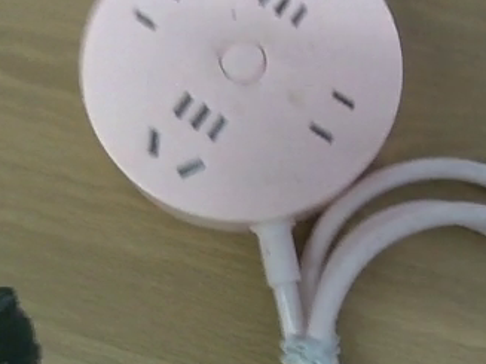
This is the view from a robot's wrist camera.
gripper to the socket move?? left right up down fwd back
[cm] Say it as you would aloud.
Left one centimetre, up one centimetre, forward ten centimetres.
